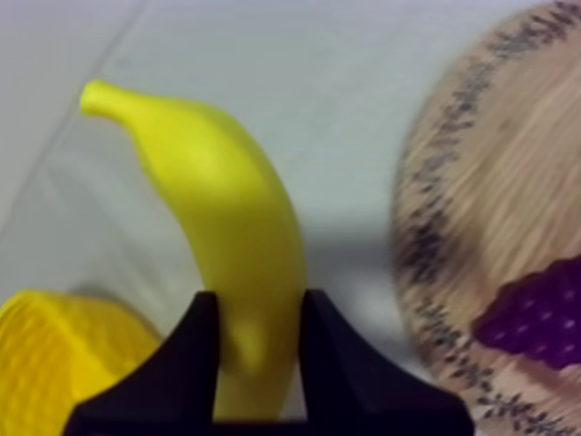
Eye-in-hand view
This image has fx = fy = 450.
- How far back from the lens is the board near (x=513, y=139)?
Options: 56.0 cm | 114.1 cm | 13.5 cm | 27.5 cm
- 27.5 cm
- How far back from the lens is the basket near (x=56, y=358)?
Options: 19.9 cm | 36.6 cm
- 36.6 cm
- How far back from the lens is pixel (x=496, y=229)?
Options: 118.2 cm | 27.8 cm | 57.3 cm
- 27.8 cm
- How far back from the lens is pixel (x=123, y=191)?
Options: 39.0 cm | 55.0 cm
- 39.0 cm
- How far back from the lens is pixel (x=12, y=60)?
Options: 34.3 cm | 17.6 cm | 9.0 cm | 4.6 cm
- 34.3 cm
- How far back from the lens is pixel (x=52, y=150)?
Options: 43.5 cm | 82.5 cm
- 43.5 cm
